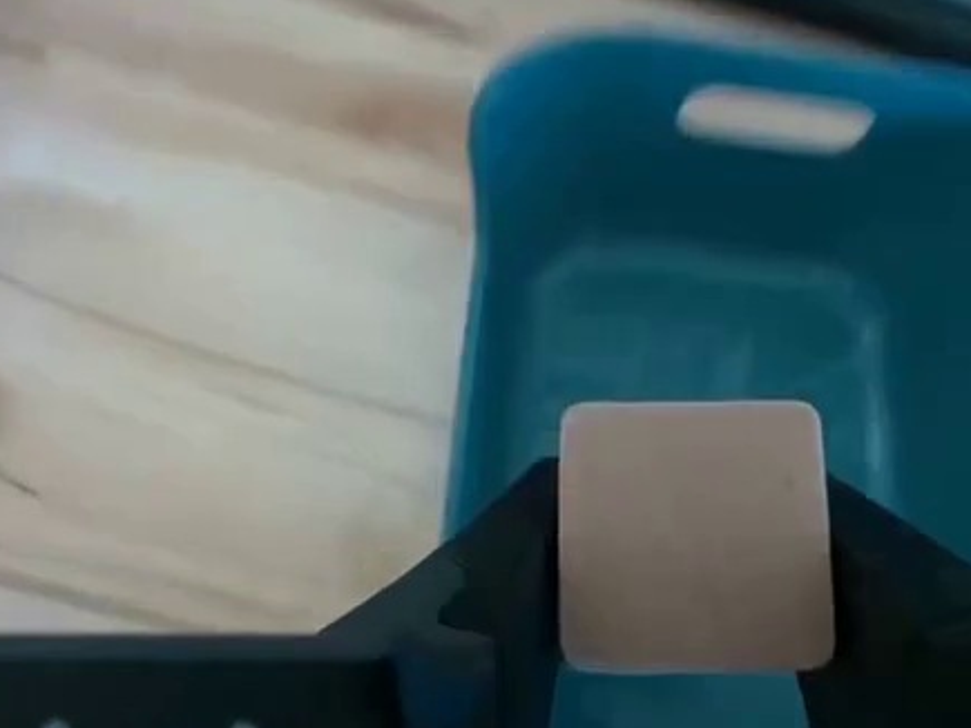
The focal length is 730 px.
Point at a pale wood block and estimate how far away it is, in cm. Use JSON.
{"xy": [697, 577], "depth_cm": 8.2}
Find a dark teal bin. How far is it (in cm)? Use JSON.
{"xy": [880, 282], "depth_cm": 21.5}
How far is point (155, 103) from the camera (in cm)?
22.3
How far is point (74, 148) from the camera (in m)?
0.21
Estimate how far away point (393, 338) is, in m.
0.21
